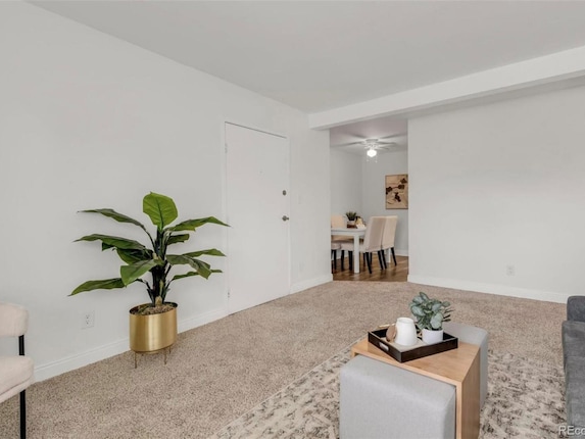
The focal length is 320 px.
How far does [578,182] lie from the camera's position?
324cm

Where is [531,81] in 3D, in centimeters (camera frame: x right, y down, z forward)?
(205, -119, 275)

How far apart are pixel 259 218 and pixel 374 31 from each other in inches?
80.5

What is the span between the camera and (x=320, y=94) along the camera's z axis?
350 centimetres

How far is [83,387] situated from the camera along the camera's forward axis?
192 centimetres

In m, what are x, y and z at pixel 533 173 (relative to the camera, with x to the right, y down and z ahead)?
(2.62, -0.50, 3.47)

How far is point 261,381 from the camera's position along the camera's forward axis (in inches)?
75.5

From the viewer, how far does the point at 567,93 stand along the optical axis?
3.26m

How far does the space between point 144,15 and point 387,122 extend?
130 inches

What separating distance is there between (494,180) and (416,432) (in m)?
3.45

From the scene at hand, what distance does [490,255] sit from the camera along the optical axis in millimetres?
3755

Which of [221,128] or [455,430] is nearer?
[455,430]

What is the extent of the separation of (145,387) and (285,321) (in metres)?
1.33

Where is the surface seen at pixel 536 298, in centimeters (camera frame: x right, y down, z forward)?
(264, 86, 345)

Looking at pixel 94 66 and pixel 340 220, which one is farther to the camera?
pixel 340 220

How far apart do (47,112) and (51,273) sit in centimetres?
101

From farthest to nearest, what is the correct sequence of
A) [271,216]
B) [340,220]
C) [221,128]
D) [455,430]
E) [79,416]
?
[340,220], [271,216], [221,128], [79,416], [455,430]

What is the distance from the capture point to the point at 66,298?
7.00 ft

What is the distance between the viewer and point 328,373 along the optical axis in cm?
197

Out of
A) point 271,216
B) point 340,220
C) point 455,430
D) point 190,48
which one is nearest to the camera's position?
point 455,430

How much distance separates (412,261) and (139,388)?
3.54 m

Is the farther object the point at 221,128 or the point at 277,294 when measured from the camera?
the point at 277,294

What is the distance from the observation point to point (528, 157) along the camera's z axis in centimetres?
350
